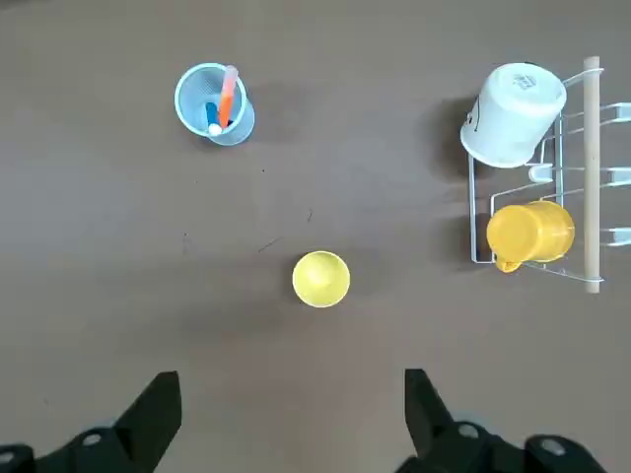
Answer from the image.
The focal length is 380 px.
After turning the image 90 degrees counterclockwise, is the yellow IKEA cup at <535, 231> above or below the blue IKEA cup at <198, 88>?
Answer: Above
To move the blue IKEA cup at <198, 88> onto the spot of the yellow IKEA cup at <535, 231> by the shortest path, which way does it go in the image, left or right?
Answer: Right
